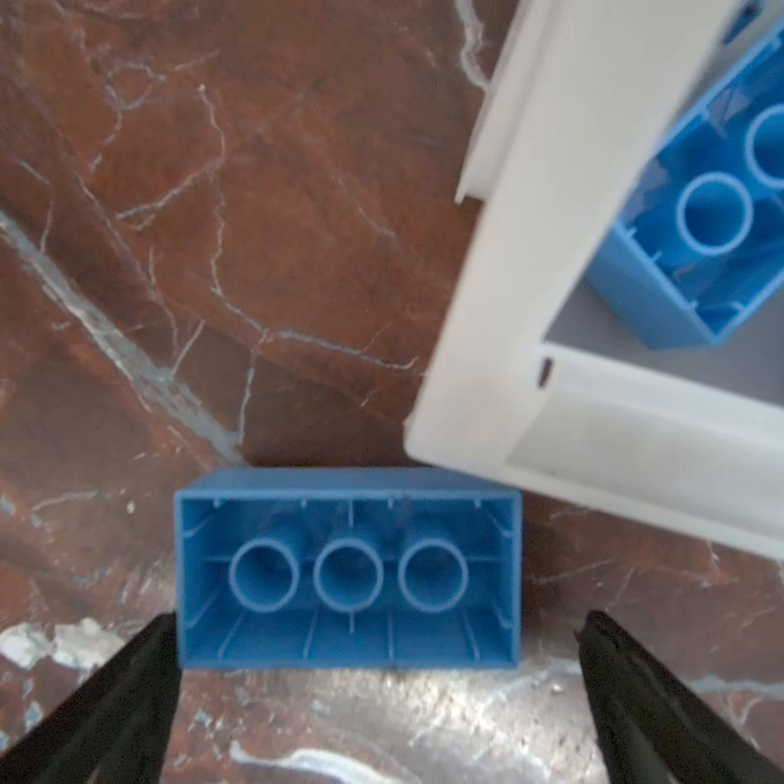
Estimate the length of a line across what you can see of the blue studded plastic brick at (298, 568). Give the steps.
Actual size ≈ 6.4 cm
Opposite edges: (177, 568), (519, 568)
Size in pixels = 519 - 177 = 342 px
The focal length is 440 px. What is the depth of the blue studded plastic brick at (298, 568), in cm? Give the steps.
Depth = focal length × actual size / size in pixels = 440 × 6.4 / 342 = 8.2 cm
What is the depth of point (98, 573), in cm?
10.6
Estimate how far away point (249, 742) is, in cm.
10.7
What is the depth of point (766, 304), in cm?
9.9
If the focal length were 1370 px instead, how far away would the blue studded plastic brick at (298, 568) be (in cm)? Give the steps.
Depth = focal length × actual size / size in pixels = 1370 × 6.4 / 342 = 25.6 cm
